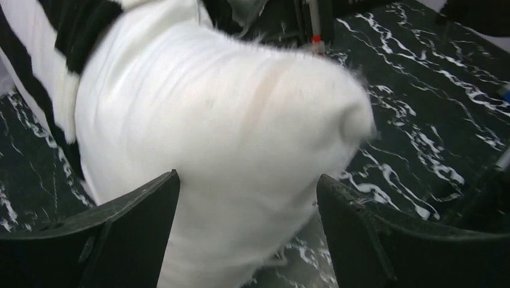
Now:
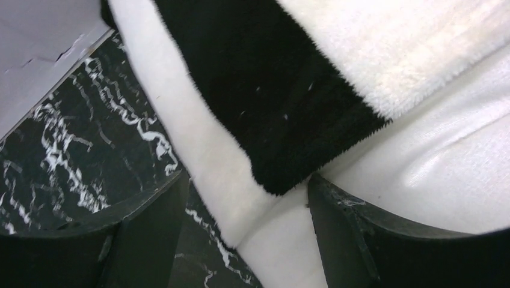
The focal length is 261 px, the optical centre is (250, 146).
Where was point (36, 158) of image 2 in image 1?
out of view
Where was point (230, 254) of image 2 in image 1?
hidden
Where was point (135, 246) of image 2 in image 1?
on the gripper
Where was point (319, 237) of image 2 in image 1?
on the gripper
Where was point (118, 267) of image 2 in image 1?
on the gripper
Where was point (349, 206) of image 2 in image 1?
on the gripper
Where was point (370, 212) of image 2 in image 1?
on the gripper
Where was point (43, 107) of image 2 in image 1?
out of view
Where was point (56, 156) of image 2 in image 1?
out of view
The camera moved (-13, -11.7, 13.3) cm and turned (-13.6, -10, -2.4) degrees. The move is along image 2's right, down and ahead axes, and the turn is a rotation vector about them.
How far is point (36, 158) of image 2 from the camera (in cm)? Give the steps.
Match in image 1: out of view, so can't triangulate
Estimated depth ≈ 39.7 cm
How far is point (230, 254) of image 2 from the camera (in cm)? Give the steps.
Match in image 1: hidden, so can't triangulate
Estimated depth ≈ 31.4 cm
